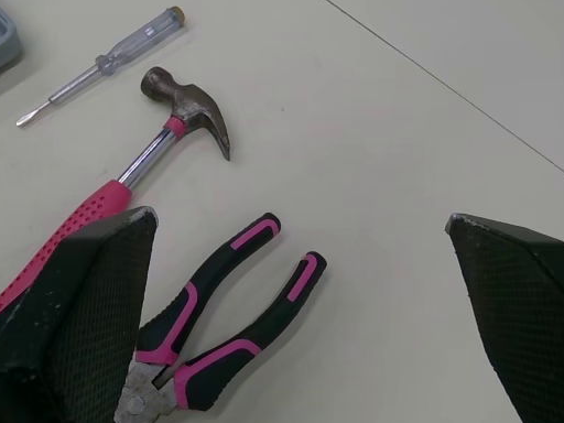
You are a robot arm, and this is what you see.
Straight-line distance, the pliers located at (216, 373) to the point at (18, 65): 23.3 centimetres.
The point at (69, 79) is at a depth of 27.6 centimetres.
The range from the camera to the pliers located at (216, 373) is 20.1 centimetres.
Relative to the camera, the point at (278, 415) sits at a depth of 21.3 centimetres.
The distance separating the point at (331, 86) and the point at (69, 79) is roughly 17.4 centimetres.
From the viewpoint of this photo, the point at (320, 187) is 26.3 centimetres away.
